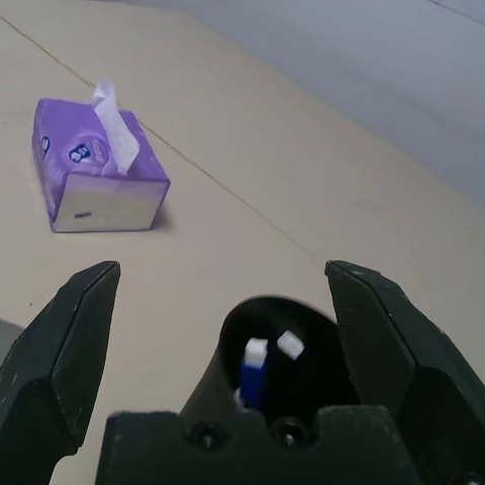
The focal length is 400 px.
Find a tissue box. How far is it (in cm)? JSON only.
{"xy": [89, 196], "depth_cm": 32.7}
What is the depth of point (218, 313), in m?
0.342
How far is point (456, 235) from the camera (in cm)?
69.7
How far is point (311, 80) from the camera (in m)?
1.439
